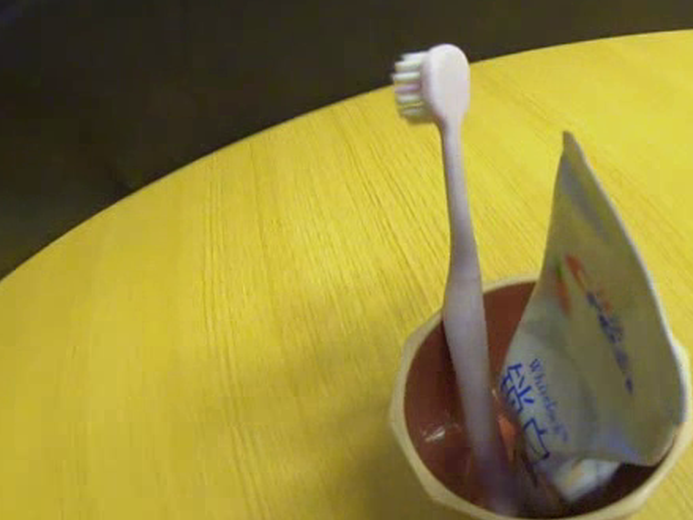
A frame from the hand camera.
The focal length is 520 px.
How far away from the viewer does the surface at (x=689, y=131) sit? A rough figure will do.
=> 308 millimetres
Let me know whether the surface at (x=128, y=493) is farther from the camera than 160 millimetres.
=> yep
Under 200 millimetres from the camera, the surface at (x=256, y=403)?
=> nope
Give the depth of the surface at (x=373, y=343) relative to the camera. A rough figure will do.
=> 258 millimetres
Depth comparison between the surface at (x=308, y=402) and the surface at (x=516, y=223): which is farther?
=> the surface at (x=516, y=223)
